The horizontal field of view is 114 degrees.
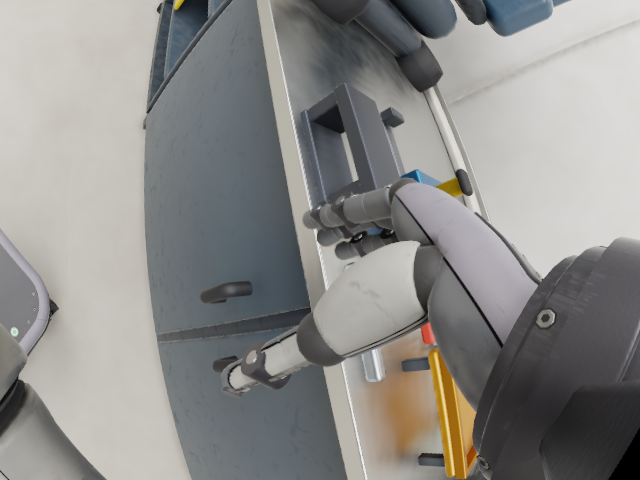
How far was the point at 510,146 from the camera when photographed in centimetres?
145.6

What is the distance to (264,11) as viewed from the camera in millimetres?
442

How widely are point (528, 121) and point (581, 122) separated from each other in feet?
0.992

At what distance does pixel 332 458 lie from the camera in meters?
0.404

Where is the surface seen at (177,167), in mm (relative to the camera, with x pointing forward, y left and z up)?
(774, 374, 190)

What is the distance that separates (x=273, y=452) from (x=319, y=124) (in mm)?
550

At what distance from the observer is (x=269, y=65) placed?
1.375 feet

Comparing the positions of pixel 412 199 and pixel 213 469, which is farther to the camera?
pixel 213 469

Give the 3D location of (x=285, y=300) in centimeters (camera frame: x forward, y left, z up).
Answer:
(47.6, 5.2, -9.1)

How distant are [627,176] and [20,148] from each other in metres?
2.544

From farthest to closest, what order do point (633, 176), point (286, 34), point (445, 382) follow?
point (633, 176)
point (286, 34)
point (445, 382)

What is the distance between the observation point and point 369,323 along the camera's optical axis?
8.1cm

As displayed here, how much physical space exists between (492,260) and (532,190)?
1.701 meters

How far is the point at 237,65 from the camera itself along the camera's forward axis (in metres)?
0.607

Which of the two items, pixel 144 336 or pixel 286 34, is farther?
pixel 144 336

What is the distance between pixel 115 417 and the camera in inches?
30.36

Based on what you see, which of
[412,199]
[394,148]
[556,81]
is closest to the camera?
[412,199]

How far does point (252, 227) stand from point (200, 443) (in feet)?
2.016

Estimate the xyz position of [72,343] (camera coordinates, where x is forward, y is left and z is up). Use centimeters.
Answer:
(75.3, 76.7, -32.1)

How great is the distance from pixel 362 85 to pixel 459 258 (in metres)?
0.611

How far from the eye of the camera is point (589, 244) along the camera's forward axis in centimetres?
117.5

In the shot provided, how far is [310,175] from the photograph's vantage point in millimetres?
372

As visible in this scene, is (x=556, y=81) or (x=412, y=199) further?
(x=556, y=81)
